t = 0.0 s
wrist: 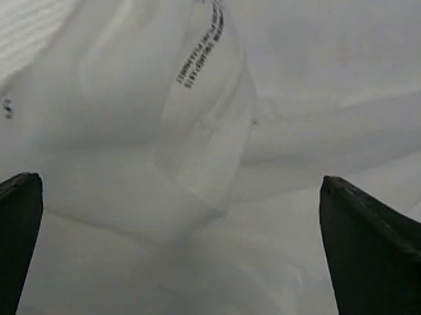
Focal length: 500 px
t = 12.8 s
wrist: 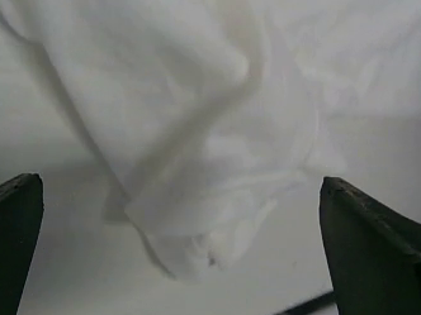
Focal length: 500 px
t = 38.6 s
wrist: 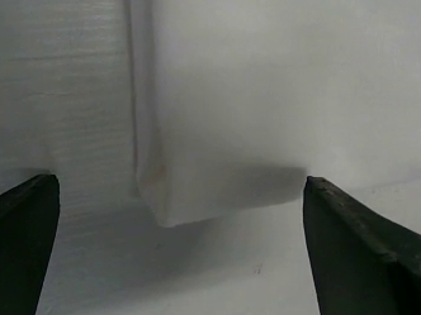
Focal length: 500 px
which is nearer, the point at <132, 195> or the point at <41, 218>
The point at <41, 218>
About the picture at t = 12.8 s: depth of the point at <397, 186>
Roughly 0.38 m
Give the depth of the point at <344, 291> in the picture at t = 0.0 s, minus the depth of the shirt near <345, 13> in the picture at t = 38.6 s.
-0.03 m
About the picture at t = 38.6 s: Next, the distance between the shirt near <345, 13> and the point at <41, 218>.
Roughly 0.11 m
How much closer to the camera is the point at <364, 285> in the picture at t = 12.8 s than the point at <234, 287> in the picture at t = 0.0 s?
0.17 m
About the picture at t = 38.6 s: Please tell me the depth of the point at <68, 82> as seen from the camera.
Roughly 0.13 m
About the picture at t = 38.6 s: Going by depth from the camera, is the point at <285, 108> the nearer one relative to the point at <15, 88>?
No
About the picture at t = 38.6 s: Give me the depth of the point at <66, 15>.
Roughly 0.13 m
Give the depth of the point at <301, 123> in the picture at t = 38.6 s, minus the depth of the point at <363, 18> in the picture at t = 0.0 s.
-0.13 m
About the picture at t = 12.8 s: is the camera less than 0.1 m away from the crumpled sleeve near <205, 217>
No
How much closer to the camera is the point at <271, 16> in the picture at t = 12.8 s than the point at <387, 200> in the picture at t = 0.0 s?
0.08 m
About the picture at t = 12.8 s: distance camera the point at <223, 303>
Roughly 0.30 m
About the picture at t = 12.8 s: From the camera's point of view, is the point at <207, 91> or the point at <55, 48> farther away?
The point at <207, 91>
